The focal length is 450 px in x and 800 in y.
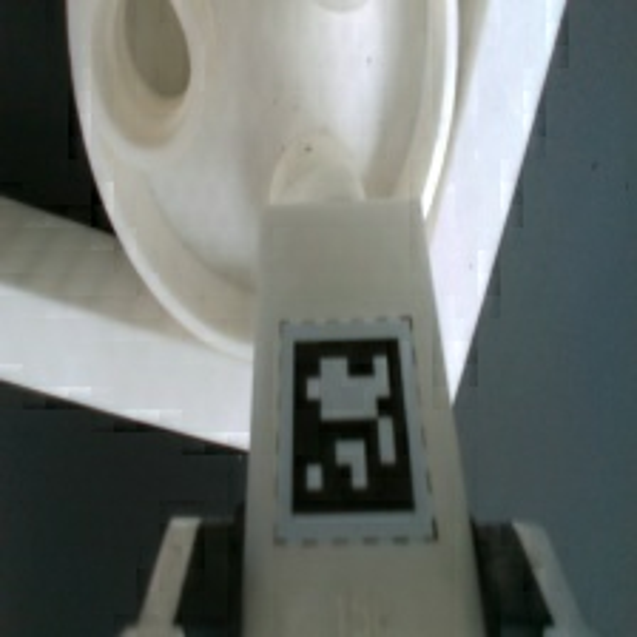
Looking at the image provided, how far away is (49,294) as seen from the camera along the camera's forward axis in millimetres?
137

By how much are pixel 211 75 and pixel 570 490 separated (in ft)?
0.61

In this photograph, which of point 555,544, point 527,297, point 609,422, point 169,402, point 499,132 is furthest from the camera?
point 555,544

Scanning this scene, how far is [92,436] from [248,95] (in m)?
0.11

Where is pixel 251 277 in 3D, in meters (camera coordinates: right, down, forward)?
(-0.025, -0.007, 0.159)

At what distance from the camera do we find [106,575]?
20.8 cm

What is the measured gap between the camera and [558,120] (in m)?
0.16

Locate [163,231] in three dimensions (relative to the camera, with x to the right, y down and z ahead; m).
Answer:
(-0.052, -0.015, 0.146)

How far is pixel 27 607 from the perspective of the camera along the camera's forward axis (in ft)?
0.69

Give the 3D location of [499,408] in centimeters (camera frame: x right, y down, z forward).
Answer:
(7.5, 2.3, 19.2)

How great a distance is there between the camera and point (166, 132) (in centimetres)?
13.0

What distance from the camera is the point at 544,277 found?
0.17 m

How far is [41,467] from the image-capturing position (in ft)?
0.61

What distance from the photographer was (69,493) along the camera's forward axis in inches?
7.56

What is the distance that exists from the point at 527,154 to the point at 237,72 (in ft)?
0.33

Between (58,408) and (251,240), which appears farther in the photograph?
(58,408)

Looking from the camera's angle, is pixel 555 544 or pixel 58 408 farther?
pixel 555 544

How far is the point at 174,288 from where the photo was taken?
0.464 feet

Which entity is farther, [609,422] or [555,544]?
[555,544]

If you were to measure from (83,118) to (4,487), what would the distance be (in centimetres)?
12.2

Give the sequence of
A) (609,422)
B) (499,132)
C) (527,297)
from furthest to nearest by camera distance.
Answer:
(609,422) > (527,297) > (499,132)

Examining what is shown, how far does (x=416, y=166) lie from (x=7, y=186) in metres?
0.14

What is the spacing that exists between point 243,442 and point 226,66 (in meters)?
0.07
